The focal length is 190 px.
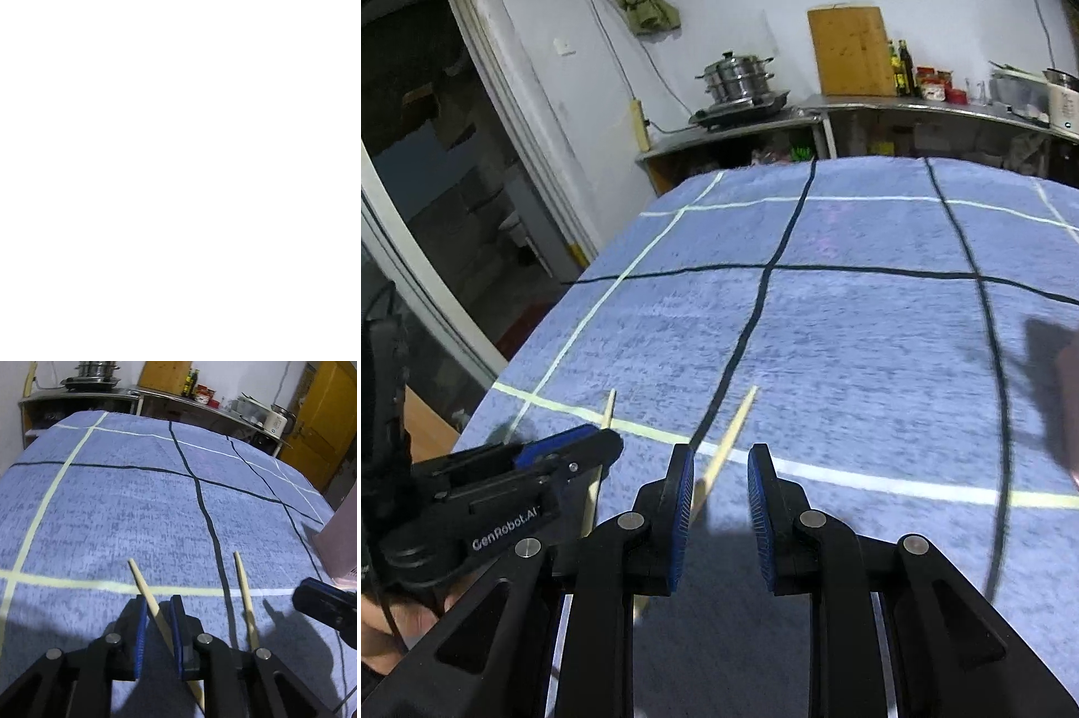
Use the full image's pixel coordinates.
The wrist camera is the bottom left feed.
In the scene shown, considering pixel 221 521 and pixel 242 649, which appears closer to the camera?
pixel 242 649

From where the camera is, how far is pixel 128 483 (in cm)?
19.8

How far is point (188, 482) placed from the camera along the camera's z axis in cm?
23.7

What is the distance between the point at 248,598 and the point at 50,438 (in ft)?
1.141

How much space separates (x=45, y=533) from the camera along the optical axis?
12.6cm

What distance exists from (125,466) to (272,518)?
209 millimetres

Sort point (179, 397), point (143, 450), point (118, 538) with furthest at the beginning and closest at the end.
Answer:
point (179, 397)
point (143, 450)
point (118, 538)

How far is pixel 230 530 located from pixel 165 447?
192 mm

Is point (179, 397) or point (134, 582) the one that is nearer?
point (134, 582)

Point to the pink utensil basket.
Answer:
(354, 537)

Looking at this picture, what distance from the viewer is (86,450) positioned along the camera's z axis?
225mm

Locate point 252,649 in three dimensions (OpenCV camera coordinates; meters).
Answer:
(0.058, 0.080, 0.121)

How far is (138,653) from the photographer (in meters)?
0.067

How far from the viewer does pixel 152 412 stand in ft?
3.852

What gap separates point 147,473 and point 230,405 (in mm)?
1533

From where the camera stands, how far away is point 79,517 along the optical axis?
0.147 m

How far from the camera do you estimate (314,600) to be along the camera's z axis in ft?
0.336

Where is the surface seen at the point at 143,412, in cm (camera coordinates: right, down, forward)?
(-21.7, -90.9, 115.0)
